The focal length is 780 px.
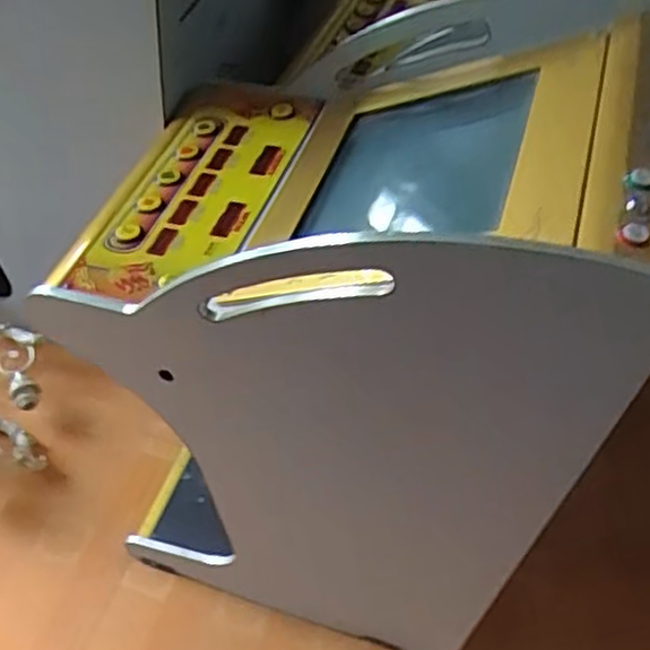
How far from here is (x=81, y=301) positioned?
888 mm

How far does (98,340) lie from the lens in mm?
933

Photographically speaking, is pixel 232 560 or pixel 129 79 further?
pixel 232 560

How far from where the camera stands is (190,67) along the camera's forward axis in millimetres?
1107

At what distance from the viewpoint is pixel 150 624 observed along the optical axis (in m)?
1.275

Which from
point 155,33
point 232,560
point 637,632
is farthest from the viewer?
point 637,632

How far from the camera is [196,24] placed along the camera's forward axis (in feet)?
3.348

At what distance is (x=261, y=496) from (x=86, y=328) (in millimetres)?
343

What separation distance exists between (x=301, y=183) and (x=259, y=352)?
0.264 metres

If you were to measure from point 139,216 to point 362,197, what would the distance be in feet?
0.954

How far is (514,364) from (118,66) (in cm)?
69.1

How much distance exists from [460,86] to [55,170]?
0.696 meters

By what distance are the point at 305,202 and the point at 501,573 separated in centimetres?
54.8

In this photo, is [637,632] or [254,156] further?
[637,632]

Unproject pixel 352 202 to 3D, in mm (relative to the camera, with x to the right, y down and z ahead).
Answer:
(34, -158, 1028)

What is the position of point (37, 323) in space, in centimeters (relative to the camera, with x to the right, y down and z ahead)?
(-36.2, -0.2, 95.2)

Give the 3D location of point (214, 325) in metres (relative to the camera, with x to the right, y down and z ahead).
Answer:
(-0.123, 0.000, 0.855)

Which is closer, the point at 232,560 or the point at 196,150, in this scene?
the point at 196,150

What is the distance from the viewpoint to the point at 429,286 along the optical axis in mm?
741

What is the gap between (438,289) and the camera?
0.740 metres

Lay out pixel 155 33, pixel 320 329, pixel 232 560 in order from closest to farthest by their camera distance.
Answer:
pixel 320 329 → pixel 155 33 → pixel 232 560

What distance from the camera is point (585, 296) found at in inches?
28.09

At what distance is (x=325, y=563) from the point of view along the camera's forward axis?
114.2cm
